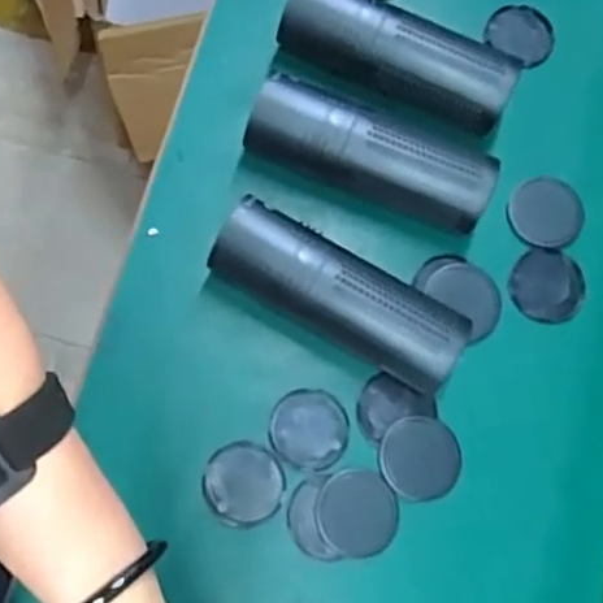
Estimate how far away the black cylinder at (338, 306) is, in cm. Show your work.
Edge pixels: (220, 228), (456, 363)
Physical size ≈ 17.3 cm
Size in pixels = √((456 − 220)² + (363 − 228)²) = 272 px
Focal length ≈ 820 px
Distance from the camera = focal length × physical size / size in pixels = 820 × 17.3 / 272 = 52.2 cm
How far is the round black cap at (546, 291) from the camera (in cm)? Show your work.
Edge pixels: (507, 286), (585, 286)
Physical size ≈ 5.3 cm
Size in pixels = 585 − 507 = 78 px
Distance from the camera = focal length × physical size / size in pixels = 820 × 5.3 / 78 = 55.7 cm
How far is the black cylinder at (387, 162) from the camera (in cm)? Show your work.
Edge pixels: (251, 107), (487, 203)
Physical size ≈ 17.0 cm
Size in pixels = √((487 − 251)² + (203 − 107)²) = 255 px
Distance from the camera = focal length × physical size / size in pixels = 820 × 17.0 / 255 = 54.7 cm
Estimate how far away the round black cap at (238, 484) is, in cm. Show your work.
Edge pixels: (243, 440), (243, 527)
Physical size ≈ 5.4 cm
Size in pixels = 527 − 440 = 87 px
Distance from the camera = focal length × physical size / size in pixels = 820 × 5.4 / 87 = 50.9 cm
